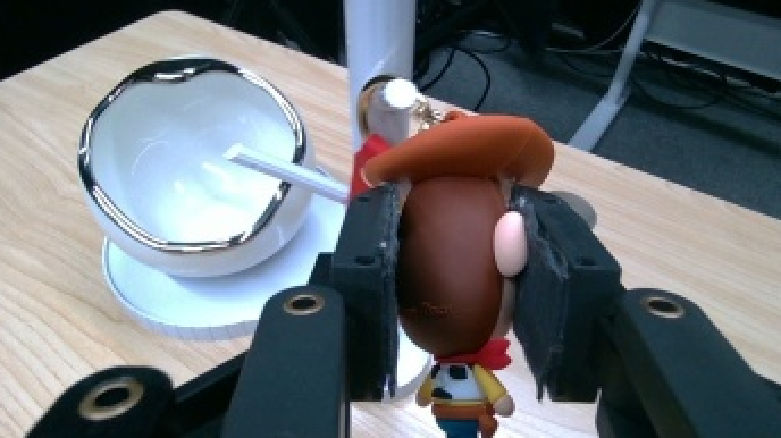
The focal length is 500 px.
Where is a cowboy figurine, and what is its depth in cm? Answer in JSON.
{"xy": [462, 162], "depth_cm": 10.0}
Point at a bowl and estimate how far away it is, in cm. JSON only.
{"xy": [198, 214], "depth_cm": 34.3}
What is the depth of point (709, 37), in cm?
137.3
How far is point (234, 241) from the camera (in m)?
0.270
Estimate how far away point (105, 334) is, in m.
0.304
